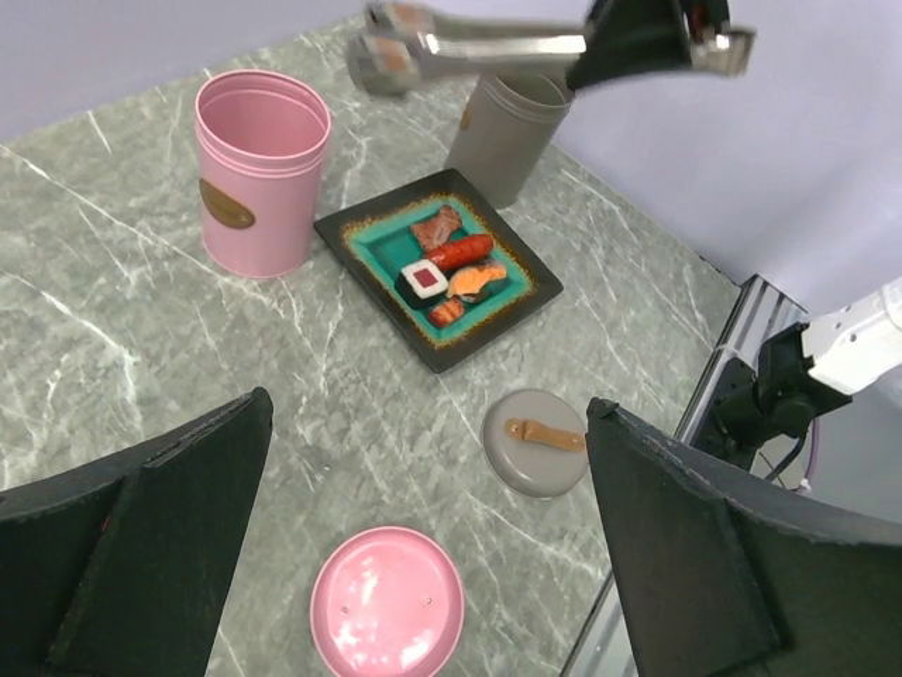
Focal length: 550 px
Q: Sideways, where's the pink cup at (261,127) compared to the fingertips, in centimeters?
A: left by 17.0 cm
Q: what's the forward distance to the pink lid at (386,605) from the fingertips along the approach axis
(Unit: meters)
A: roughly 0.030 m
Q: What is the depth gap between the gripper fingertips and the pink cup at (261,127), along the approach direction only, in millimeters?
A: roughly 384 mm
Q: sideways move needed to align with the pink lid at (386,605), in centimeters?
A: left by 4.2 cm
